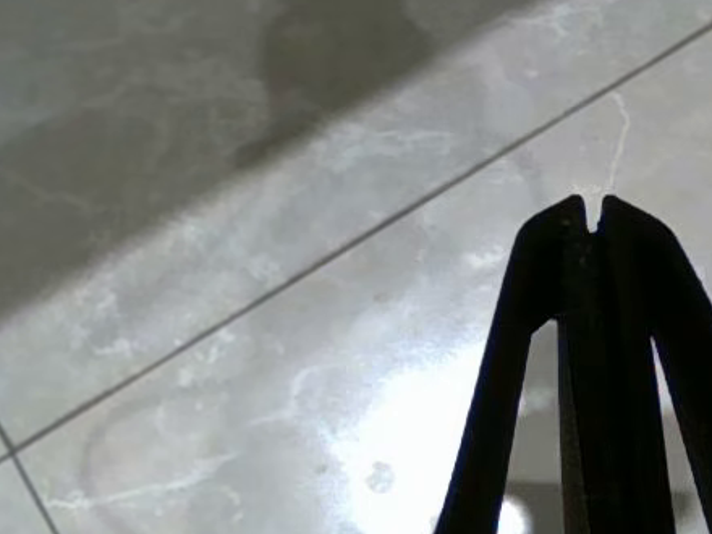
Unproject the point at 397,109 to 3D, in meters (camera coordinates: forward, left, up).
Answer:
(0.704, -0.029, 0.104)

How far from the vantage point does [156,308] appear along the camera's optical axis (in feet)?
2.289

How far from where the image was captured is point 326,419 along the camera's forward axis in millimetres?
670

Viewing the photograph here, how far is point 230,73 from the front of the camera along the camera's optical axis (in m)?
0.723

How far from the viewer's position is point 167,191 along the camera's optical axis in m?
0.712

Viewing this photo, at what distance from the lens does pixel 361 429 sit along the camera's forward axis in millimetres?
665

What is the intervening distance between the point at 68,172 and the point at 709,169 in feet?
1.370

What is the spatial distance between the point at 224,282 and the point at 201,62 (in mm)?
150

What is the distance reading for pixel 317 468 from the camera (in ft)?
2.180

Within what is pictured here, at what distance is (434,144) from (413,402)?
0.552 feet

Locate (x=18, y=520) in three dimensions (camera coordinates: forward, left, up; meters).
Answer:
(0.686, 0.205, -0.157)

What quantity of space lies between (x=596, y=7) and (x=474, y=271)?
0.198 m

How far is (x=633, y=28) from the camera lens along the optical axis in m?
0.693

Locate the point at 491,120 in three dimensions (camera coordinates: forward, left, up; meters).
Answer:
(0.694, -0.090, 0.096)

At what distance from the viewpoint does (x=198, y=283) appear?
2.288ft

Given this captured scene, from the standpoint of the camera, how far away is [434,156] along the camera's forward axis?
2.278 feet

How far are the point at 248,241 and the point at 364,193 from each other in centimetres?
8.1

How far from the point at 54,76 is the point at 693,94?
0.423m
